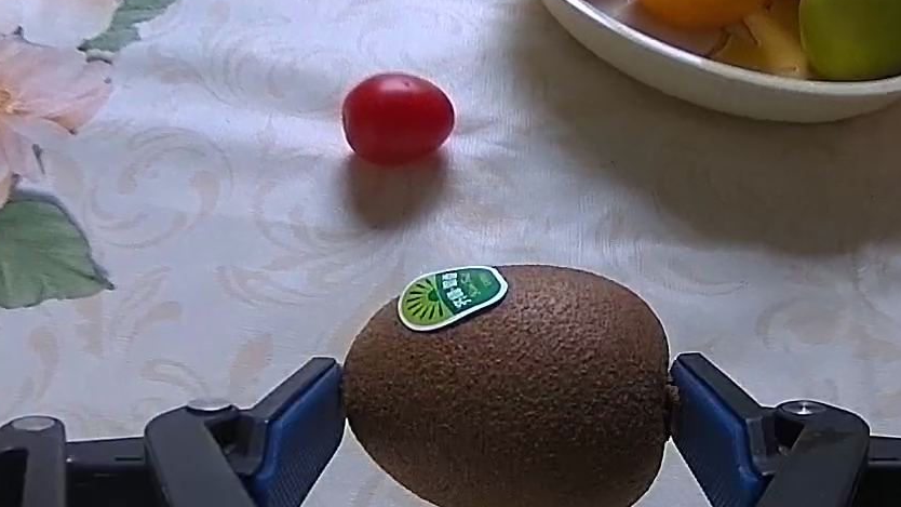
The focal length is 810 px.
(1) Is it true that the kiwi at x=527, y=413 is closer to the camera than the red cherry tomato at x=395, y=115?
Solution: yes
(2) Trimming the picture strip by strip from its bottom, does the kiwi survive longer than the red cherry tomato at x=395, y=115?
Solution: no
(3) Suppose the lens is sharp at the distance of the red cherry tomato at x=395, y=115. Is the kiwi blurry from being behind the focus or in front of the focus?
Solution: in front of the focus
